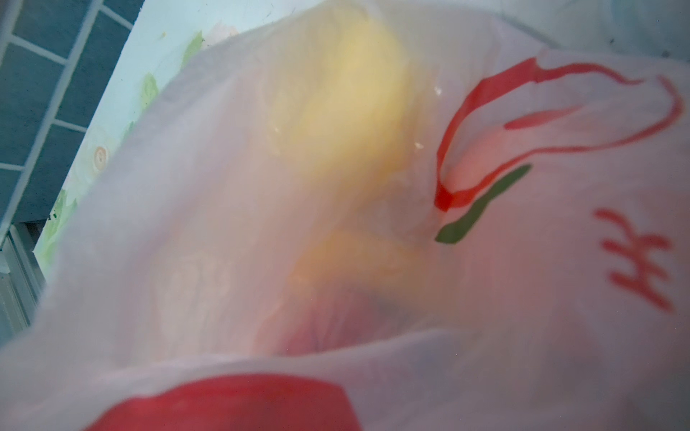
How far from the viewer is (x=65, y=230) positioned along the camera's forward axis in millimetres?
230

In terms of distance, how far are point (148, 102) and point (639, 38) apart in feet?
1.02

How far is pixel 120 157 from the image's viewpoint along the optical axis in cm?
21.1

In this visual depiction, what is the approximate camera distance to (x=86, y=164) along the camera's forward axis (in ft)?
0.80

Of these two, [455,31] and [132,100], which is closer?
[455,31]

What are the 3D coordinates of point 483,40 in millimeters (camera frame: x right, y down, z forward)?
(61, -80, 112)

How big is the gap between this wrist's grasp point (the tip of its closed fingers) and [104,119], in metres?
0.31

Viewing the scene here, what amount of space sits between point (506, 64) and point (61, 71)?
0.40 m

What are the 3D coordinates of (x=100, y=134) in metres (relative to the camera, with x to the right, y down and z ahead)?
(-0.244, -0.083, 0.236)

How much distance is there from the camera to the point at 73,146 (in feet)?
0.95

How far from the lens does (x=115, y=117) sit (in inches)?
8.94

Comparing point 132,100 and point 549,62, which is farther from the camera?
point 132,100

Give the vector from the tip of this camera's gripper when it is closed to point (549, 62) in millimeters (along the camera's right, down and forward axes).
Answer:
(86, -116, 10)

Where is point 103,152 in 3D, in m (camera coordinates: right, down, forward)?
(-0.239, -0.067, 0.234)

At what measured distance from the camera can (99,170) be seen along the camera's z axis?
0.24 metres

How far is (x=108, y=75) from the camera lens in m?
0.27

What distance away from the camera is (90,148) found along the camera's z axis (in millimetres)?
242

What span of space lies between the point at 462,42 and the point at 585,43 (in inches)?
1.92

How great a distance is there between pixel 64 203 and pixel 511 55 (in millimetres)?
408

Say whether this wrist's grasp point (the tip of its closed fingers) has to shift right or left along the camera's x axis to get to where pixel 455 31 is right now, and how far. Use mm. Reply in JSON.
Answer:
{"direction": "right", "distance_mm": 50}

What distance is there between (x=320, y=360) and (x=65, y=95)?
0.38 metres

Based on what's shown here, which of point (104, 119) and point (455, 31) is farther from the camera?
point (104, 119)

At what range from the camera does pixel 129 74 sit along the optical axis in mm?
221
